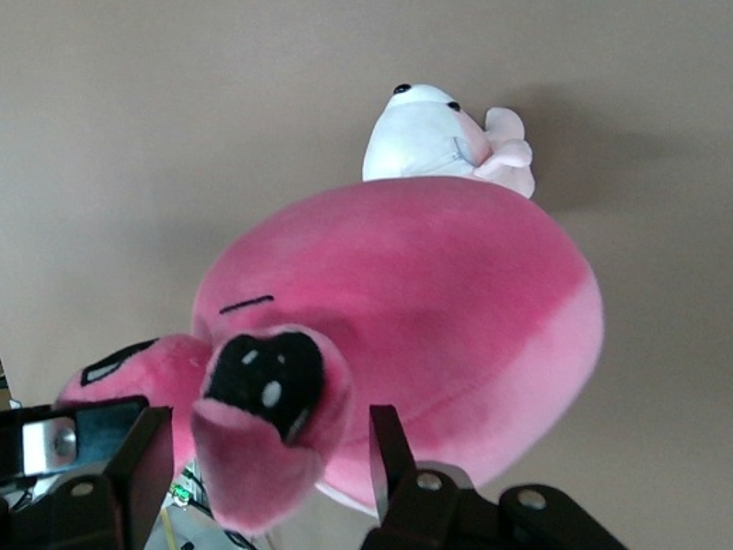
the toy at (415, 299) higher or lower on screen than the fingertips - higher
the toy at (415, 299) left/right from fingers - right by 5 centimetres
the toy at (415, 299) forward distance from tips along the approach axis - 3 centimetres
